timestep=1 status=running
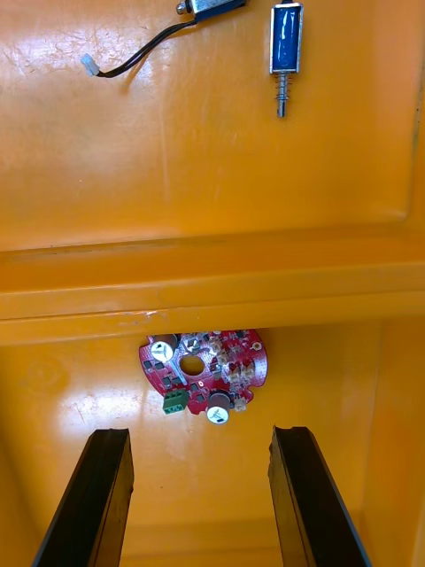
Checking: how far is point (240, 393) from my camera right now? roughly 25.3 centimeters
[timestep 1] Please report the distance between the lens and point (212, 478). roughly 29.7 centimeters
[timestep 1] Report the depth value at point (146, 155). roughly 21.1 centimeters
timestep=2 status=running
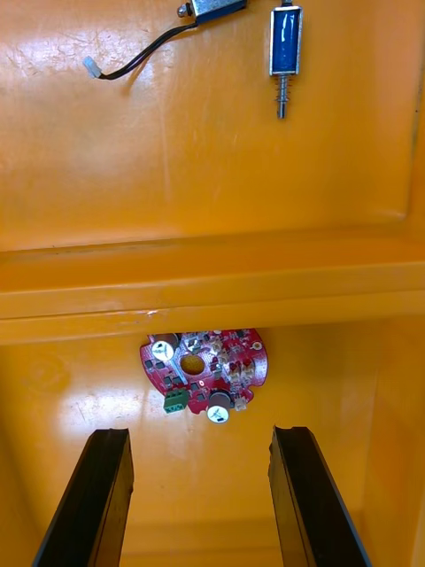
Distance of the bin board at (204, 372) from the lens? roughly 25.4 centimeters
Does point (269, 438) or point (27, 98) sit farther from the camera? point (269, 438)
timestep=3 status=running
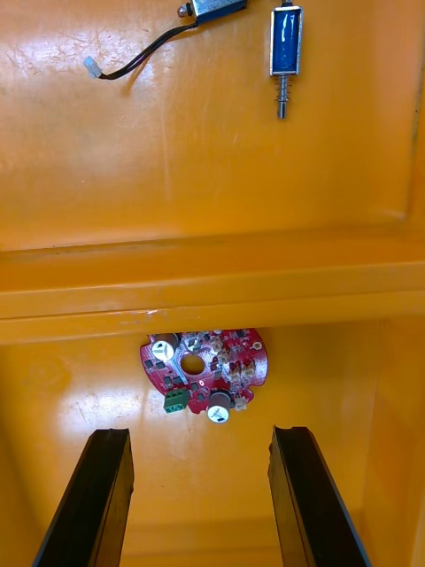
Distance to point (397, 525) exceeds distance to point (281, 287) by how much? roughly 8.2 centimeters
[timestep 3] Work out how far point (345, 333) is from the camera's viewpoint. roughly 25.2 centimeters
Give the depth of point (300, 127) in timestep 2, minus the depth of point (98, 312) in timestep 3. 3.0 centimeters
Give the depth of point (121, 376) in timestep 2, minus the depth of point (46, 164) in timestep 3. 5.0 centimeters
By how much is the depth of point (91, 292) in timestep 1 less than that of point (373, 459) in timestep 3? 11.0 centimeters
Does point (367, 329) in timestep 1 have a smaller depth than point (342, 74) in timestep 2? no
